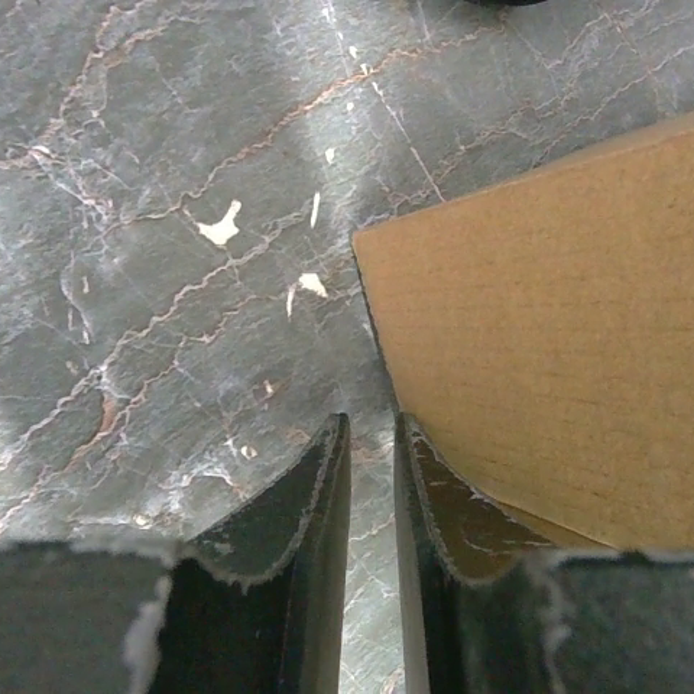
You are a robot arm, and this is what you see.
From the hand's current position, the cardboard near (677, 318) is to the right.
